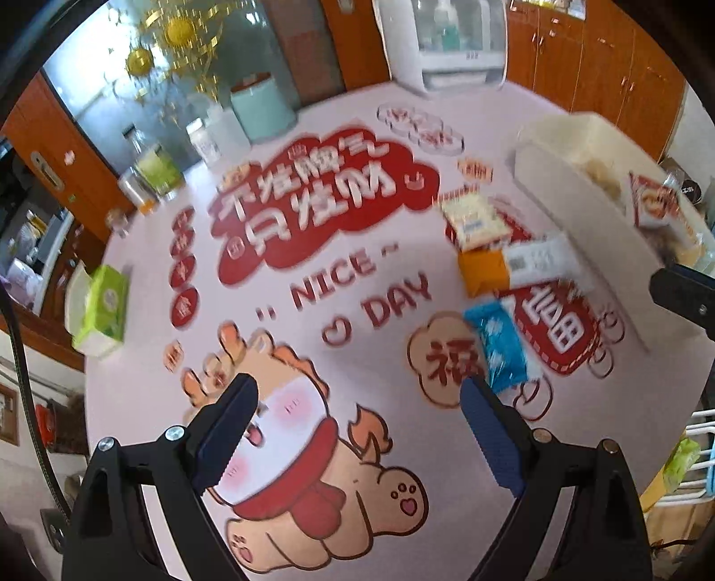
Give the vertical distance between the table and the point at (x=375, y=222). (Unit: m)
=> 0.000 m
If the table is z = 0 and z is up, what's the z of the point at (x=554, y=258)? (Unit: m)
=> 0.031 m
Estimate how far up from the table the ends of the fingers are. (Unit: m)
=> 0.097 m
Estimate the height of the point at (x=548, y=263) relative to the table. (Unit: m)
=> 0.030 m
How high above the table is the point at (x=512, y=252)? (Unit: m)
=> 0.026 m
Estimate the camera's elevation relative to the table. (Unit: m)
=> 0.227 m
